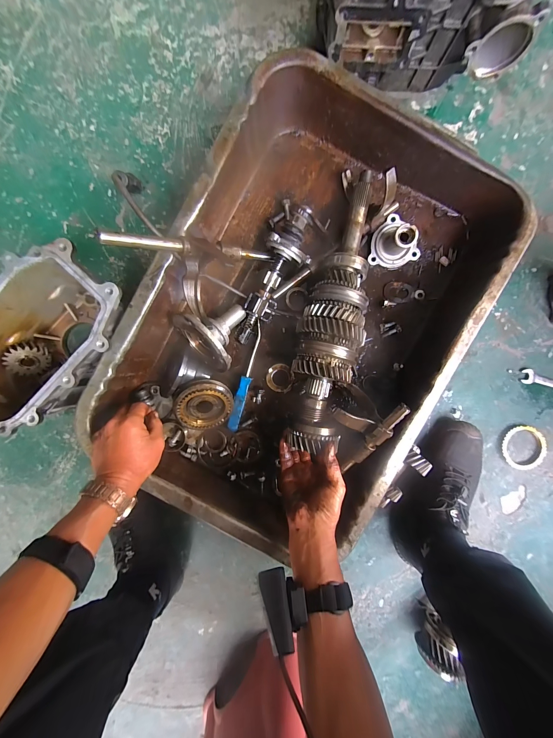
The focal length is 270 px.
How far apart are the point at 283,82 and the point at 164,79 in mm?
232

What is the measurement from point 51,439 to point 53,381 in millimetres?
192

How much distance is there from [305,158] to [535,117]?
0.40 metres

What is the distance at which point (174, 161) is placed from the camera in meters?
0.46

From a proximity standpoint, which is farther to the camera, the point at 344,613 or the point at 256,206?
the point at 256,206

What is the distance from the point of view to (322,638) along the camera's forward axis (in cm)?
27.9

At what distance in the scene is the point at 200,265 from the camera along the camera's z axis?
38.3 cm

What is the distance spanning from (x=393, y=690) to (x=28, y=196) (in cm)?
108.7

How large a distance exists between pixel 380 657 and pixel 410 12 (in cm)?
99.3

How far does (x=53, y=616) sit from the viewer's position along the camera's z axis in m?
0.23

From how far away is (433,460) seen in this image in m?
0.45

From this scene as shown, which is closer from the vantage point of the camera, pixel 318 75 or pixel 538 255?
pixel 318 75

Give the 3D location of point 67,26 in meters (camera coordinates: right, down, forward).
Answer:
(-0.349, -0.570, 0.447)

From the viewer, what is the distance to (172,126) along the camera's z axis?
457mm

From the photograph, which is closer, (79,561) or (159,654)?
(79,561)

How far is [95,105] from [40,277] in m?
0.33

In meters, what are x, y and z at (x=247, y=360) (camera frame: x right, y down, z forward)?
(-0.051, -0.015, 0.466)

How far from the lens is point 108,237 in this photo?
296mm

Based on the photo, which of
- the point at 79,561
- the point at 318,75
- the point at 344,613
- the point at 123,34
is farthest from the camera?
the point at 123,34

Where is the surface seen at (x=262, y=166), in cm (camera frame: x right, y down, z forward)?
(-2.4, -34.0, 45.1)

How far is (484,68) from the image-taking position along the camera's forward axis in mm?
394

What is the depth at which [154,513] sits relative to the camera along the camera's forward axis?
0.43 metres

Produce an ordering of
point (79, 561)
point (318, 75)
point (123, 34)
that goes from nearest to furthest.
point (79, 561) < point (318, 75) < point (123, 34)
